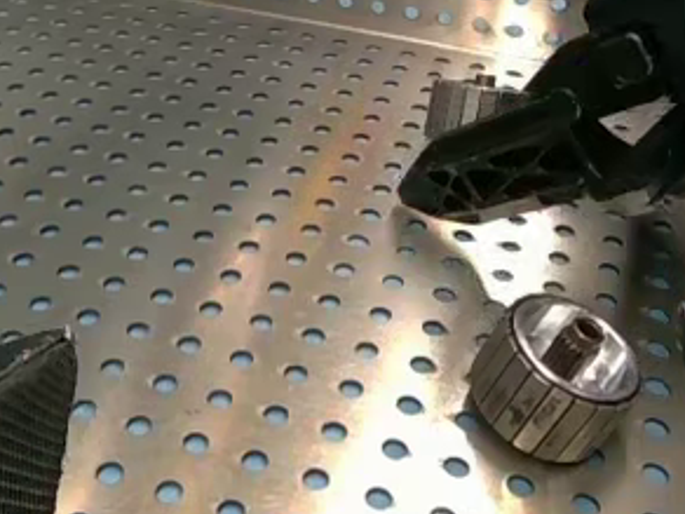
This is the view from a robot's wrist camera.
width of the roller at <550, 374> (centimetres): 4
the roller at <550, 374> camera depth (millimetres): 210
